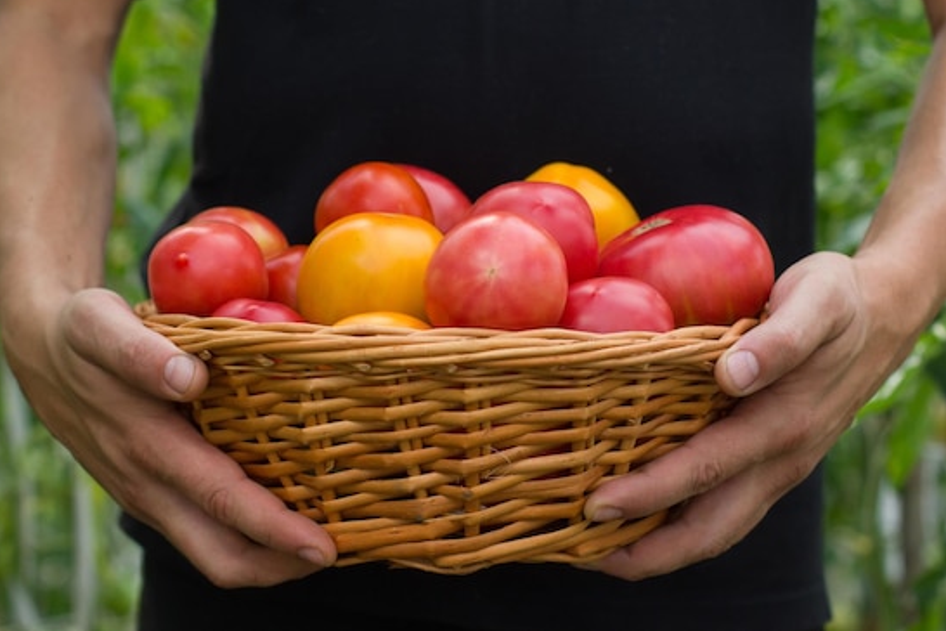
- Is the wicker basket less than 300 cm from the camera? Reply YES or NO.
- YES
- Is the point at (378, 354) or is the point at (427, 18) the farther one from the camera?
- the point at (427, 18)
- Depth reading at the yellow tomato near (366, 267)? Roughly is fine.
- 118 cm
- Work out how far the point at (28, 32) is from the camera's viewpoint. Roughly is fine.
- 141 cm
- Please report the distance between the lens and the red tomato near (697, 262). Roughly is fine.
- 118 cm
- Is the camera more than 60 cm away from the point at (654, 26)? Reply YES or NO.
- YES
